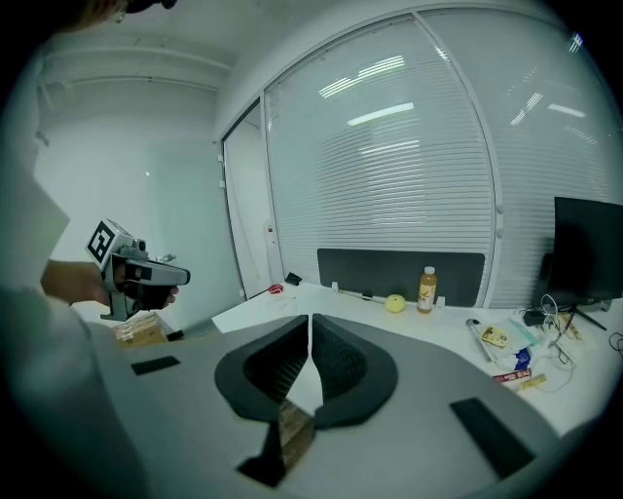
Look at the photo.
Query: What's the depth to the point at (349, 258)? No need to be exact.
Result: Around 2 feet
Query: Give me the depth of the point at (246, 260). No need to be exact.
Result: Around 6 feet
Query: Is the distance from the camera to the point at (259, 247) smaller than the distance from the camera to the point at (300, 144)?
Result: No
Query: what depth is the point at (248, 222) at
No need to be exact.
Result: Around 6 feet
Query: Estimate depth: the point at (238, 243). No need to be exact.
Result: Around 6 feet
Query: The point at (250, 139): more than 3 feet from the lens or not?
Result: Yes
